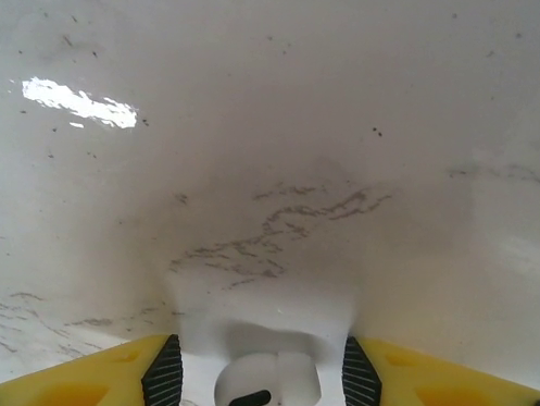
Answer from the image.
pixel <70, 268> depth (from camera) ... 85 millimeters.
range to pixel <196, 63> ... 59 millimeters.
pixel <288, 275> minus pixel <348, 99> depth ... 20 millimeters.
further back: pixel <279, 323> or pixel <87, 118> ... Pixel <279, 323>.
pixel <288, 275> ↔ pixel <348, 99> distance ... 36 millimeters.
